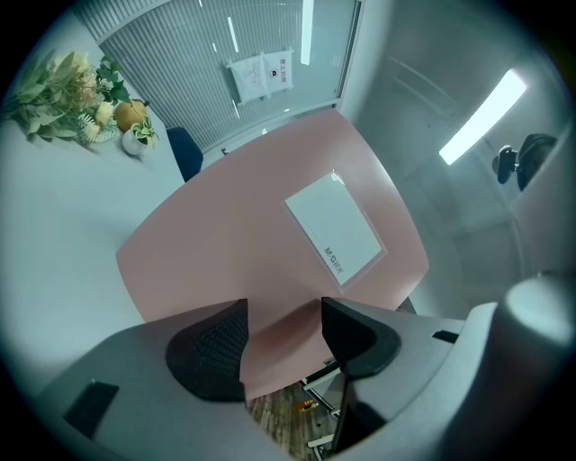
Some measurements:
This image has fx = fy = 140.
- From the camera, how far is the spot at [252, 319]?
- 0.086 meters.
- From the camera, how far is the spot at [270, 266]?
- 0.090 meters.
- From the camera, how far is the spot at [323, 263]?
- 0.094 meters.
